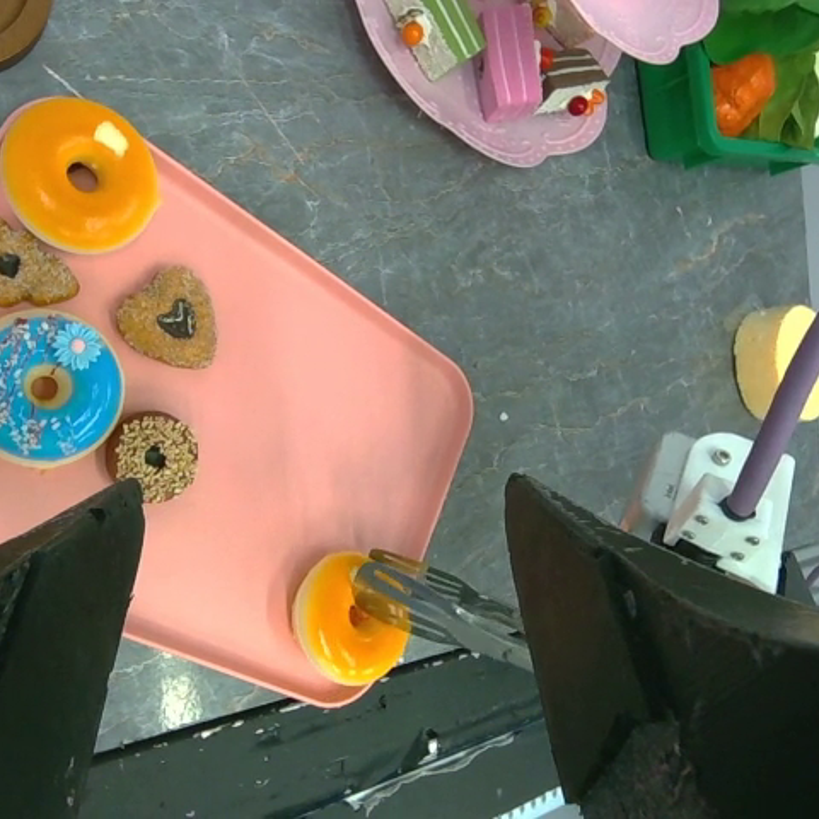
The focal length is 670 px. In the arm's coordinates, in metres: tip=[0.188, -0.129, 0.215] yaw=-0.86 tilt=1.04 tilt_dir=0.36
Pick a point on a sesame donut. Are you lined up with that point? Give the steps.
Sesame donut: pixel (152, 447)
Spot straight below the gripper: (111, 479)
Error right in the picture: about 0.015 m
Error up in the picture: about 0.015 m
Picture right, in the arm's axes = (cos(yaw), sin(yaw)) = (cos(-0.86), sin(-0.86)) = (0.652, -0.758)
Picture up, in the arm's axes = (-sin(yaw), cos(yaw)) = (0.758, 0.652)
Move = error right * picture right + error up * picture up = 0.015 * (0.652, -0.758) + 0.015 * (0.758, 0.652) = (0.021, -0.002) m
Goal = tip + move = (0.188, -0.129) + (0.021, -0.002) = (0.209, -0.131) m
Distance to move = sqrt(0.021^2 + (-0.002)^2) = 0.021 m
Lined up (within 0.02 m)? 0.021 >= 0.02, so no
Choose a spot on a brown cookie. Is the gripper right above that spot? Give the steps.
Brown cookie: pixel (0, 263)
Spot straight below the gripper: (111, 479)
Error right in the picture: about -0.054 m
Error up in the picture: about 0.097 m
Picture right, in the arm's axes = (cos(yaw), sin(yaw)) = (cos(-0.86), sin(-0.86)) = (0.652, -0.758)
Picture up, in the arm's axes = (-sin(yaw), cos(yaw)) = (0.758, 0.652)
Move = error right * picture right + error up * picture up = -0.054 * (0.652, -0.758) + 0.097 * (0.758, 0.652) = (0.038, 0.104) m
Goal = tip + move = (0.188, -0.129) + (0.038, 0.104) = (0.226, -0.025) m
Distance to move = sqrt(0.038^2 + 0.104^2) = 0.111 m
Lined up (within 0.02 m)? 0.111 >= 0.02, so no
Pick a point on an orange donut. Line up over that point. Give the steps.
Orange donut: pixel (75, 162)
Spot straight below the gripper: (111, 479)
Error right in the picture: about -0.024 m
Error up in the picture: about 0.146 m
Picture right, in the arm's axes = (cos(yaw), sin(yaw)) = (cos(-0.86), sin(-0.86)) = (0.652, -0.758)
Picture up, in the arm's axes = (-sin(yaw), cos(yaw)) = (0.758, 0.652)
Move = error right * picture right + error up * picture up = -0.024 * (0.652, -0.758) + 0.146 * (0.758, 0.652) = (0.095, 0.113) m
Goal = tip + move = (0.188, -0.129) + (0.095, 0.113) = (0.283, -0.016) m
Distance to move = sqrt(0.095^2 + 0.113^2) = 0.148 m
Lined up already (within 0.02 m)? 0.148 >= 0.02, so no
